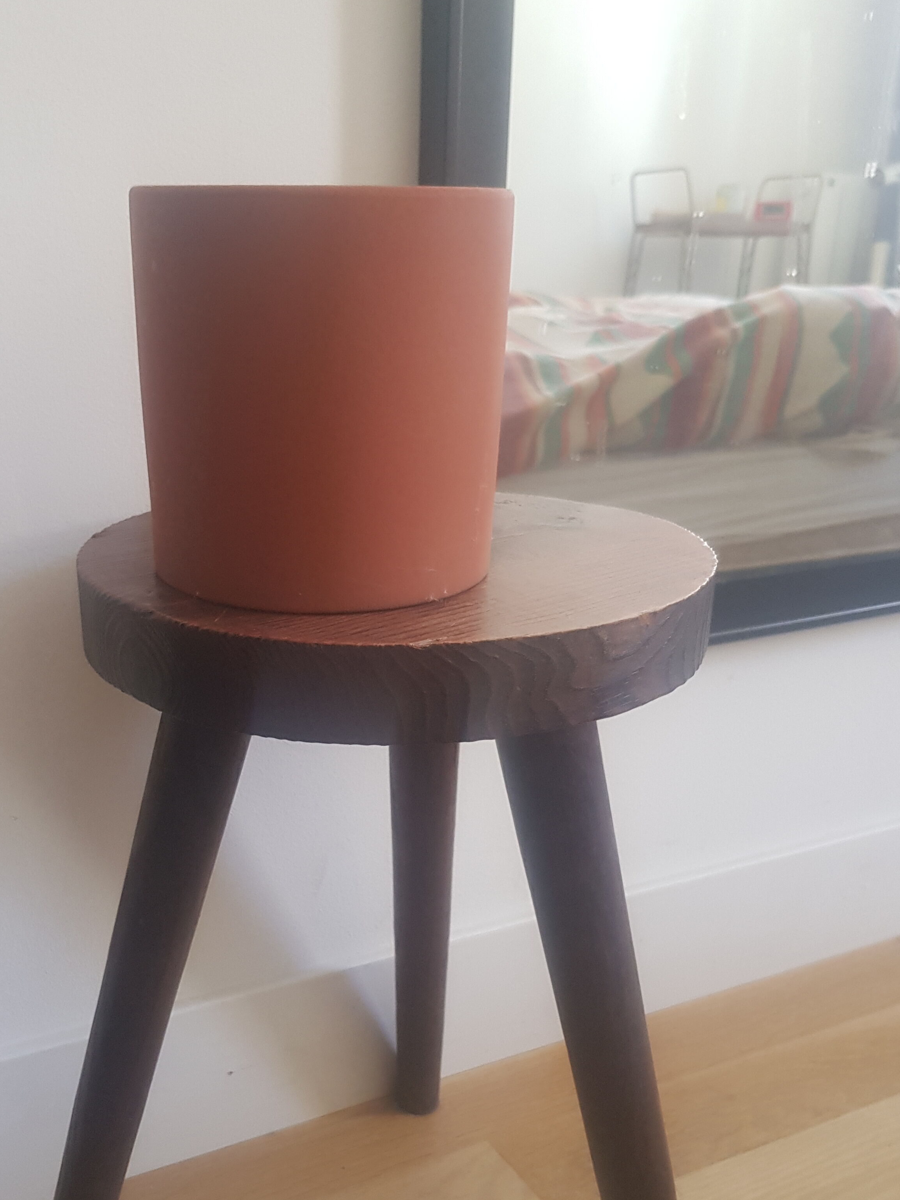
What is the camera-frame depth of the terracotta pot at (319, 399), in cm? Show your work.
Edge pixels: (319, 185), (319, 613)
Actual span parallel to the image plane ≈ 17.2 cm
Apparent span = 613 − 185 = 428 px
Focal length ≈ 1180 px
Distance from the camera = focal length × actual span ÷ apparent span = 1180 × 17.2 ÷ 428 = 47.4 cm
